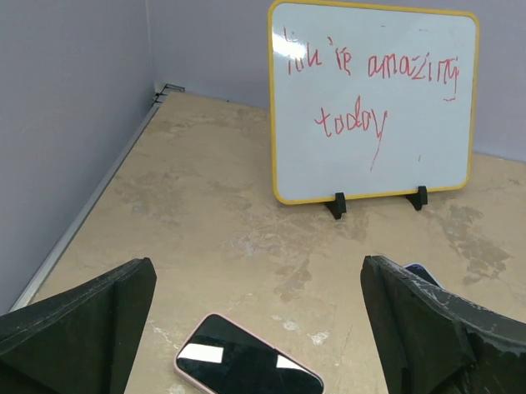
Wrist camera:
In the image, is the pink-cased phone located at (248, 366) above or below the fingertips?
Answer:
below
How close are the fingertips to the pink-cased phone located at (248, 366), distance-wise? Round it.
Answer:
26cm
